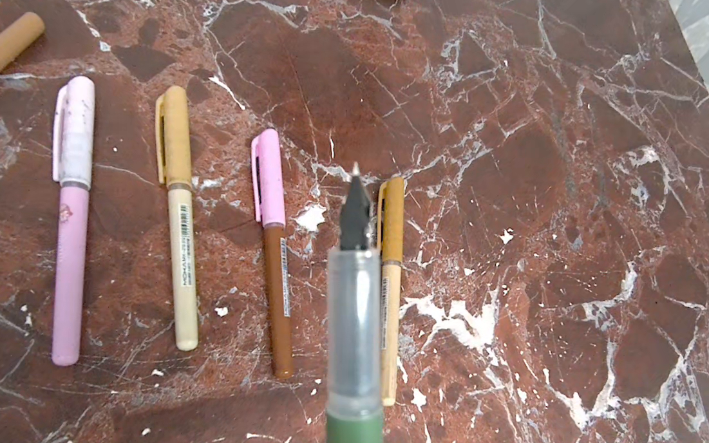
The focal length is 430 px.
[request] The spot at (93, 80) further away than the spot at (554, 349)? Write 1 for yes and 0 for no.
[reply] 0
[request] The spot at (89, 433) further away than the spot at (310, 187)? Write 1 for yes and 0 for no.
[reply] 0
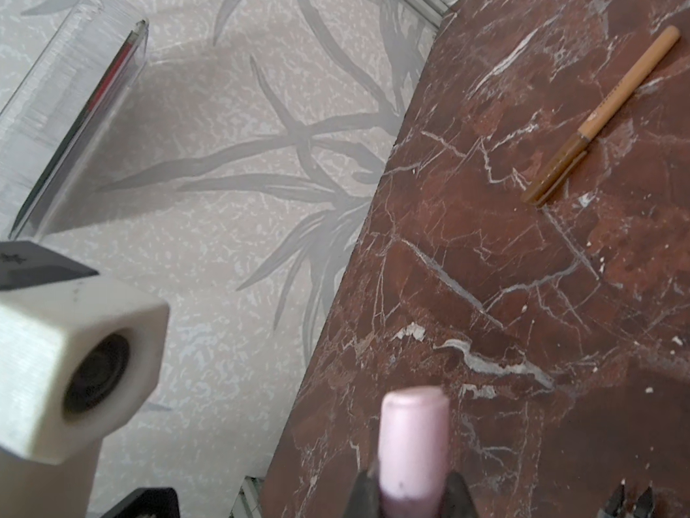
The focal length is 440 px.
[request] The spot at (311, 97) further away than the spot at (602, 430)? Write 1 for yes and 0 for no.
[reply] 1
